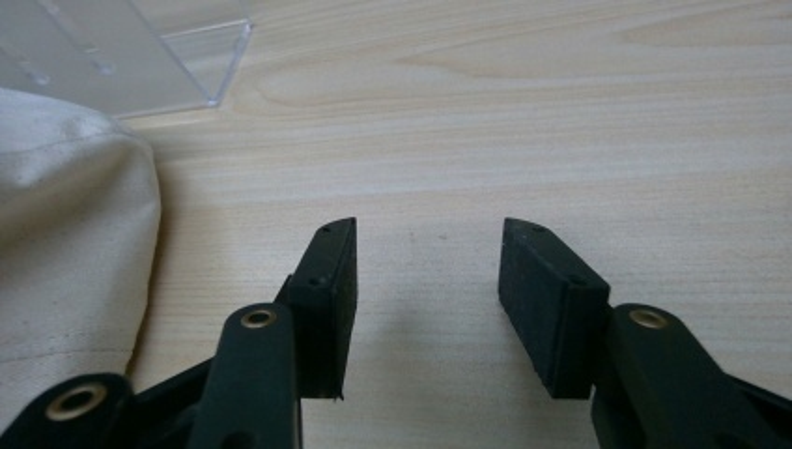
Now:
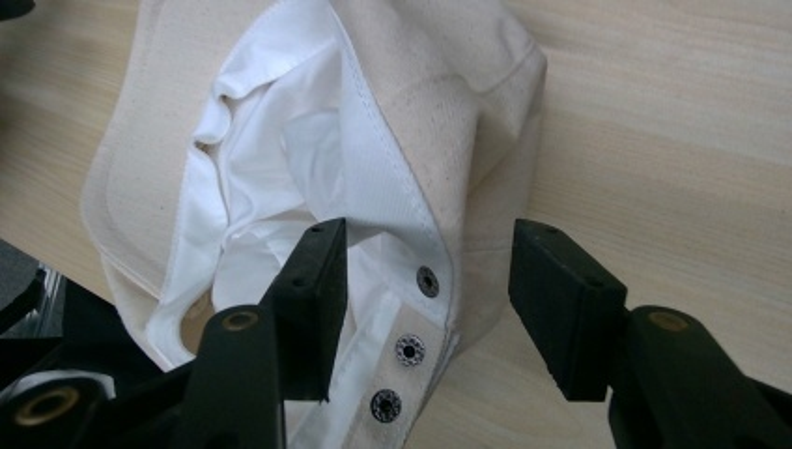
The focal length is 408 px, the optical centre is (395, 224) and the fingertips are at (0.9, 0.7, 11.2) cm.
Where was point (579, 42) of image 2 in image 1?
[213, 148]
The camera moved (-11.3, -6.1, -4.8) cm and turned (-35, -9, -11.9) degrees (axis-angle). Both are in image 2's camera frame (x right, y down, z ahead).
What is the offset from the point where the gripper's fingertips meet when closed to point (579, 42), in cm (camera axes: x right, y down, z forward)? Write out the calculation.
Match in image 1: (213, 148)
Lens distortion: small
Corrected for the turn = (213, 148) rotated by (35, 9, 11.9) degrees = (286, -222)
Disparity in x = 286 - 579 = -293 px
Pixels from centre = 286 - 395 = -109 px
Depth = (focal length · move right - pixels from centre · move ahead) / disparity = (408 · (-11.3) - (-109) · (-4.8)) / (-293) = (-4610.4 - 523.2) / (-293) = -5133.6 / (-293) = 17.5 cm
Right of the camera = (x - centre x) · depth / focal length = (579 - 395) · 17.5 / 408 = 7.9 cm
Down from the camera = (y - centre y) · depth / focal length = (42 - 224) · 17.5 / 408 = -7.8 cm
From the fingertips = (right, down, depth) - fingertips = (7.9, -7.8, 17.5) - (0.9, 0.7, 11.2) = (7.0, -8.5, 6.3) cm
If I closed now, would that point be between the fingertips? no
